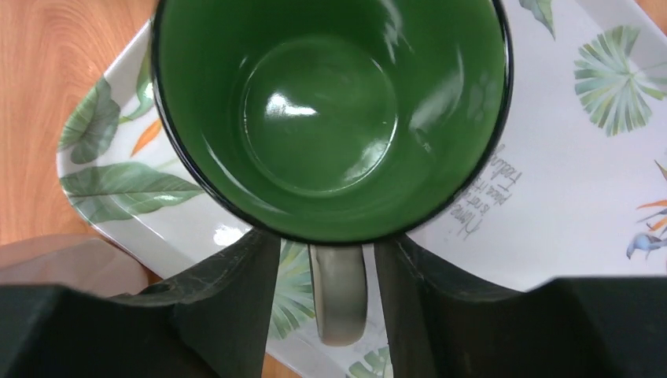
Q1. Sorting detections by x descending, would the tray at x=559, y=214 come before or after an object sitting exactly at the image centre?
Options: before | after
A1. before

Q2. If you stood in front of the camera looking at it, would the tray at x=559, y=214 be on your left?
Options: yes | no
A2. yes

